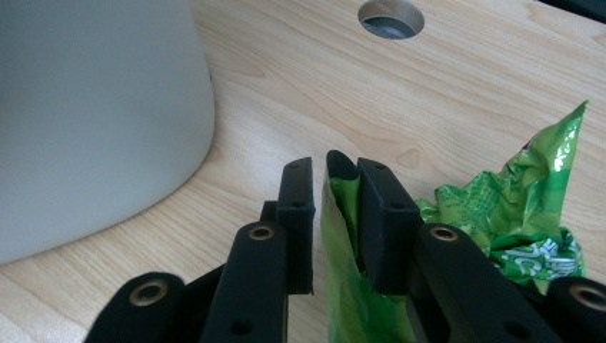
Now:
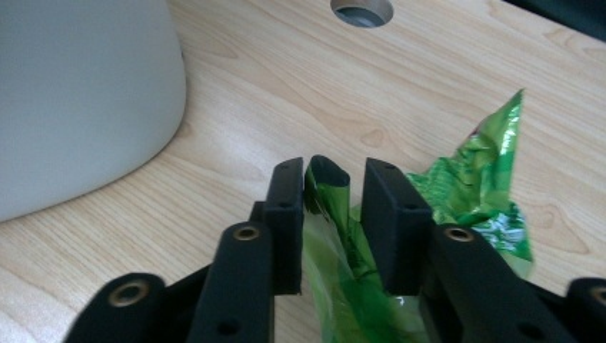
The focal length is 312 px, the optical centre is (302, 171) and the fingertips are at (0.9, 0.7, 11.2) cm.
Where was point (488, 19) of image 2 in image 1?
[527, 23]
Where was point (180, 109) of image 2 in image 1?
[209, 132]
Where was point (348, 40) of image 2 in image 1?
[377, 53]
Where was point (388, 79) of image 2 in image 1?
[422, 93]
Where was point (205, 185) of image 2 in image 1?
[235, 212]
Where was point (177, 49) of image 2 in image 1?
[204, 67]
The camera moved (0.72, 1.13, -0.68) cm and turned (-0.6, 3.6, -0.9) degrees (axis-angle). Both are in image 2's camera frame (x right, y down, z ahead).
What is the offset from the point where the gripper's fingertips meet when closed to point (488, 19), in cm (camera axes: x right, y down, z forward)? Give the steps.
Same point in image 1: (527, 23)
Lens distortion: small
With the camera's turn undone = (527, 23) rotated by (0.6, -3.6, 0.9) degrees = (502, 29)
Shift in x = 502 - 488 = 14 px
Pixels from centre = 502 - 302 = 200 px
Depth = (focal length · move right - pixels from centre · move ahead) / shift = (312 · 0.72 - 200 · (-0.68)) / 14 = (224.64 - (-136)) / 14 = 360.64 / 14 = 25.8 cm
Right of the camera ≈ 15.5 cm
Down from the camera ≈ -12.7 cm
From the fingertips = (right, down, depth) - fingertips = (15.5, -12.7, 25.8) - (0.9, 0.7, 11.2) = (14.6, -13.4, 14.6) cm
Between the fingers? no
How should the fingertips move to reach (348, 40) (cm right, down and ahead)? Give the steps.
Same point in image 1: (377, 53)
Lens distortion: small
With the camera's turn undone = (377, 53) rotated by (0.6, -3.6, 0.9) degrees = (359, 52)
Shift in y = 52 - 40 = 12 px
Pixels from centre = 52 - 171 = -119 px
Depth = (focal length · move down - pixels from centre · move ahead) / shift = (312 · 1.13 - (-119) · (-0.68)) / 12 = (352.56 - 80.92) / 12 = 271.64 / 12 = 22.6 cm
Right of the camera = (x - centre x) · depth / focal length = (348 - 302) · 22.6 / 312 = 3.3 cm
Down from the camera = (y - centre y) · depth / focal length = (40 - 171) · 22.6 / 312 = -9.5 cm
From the fingertips = (right, down, depth) - fingertips = (3.3, -9.5, 22.6) - (0.9, 0.7, 11.2) = (2.4, -10.2, 11.4) cm
Between the fingers? no
